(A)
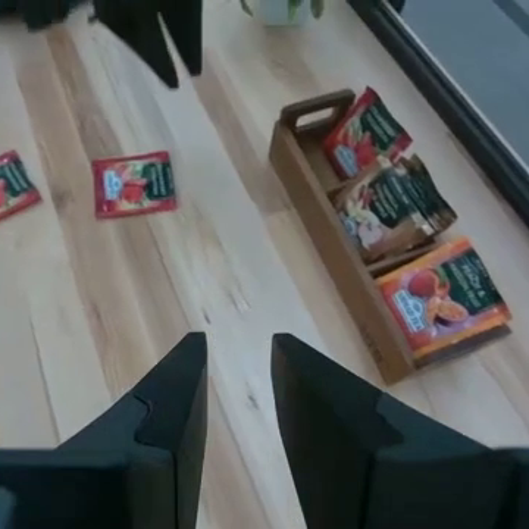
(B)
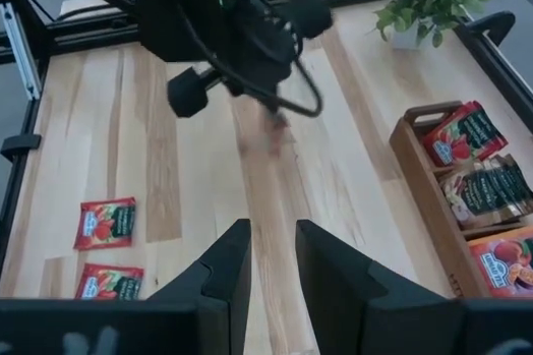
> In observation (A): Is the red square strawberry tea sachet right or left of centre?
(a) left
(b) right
a
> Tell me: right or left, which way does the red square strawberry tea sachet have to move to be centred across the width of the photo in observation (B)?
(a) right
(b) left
b
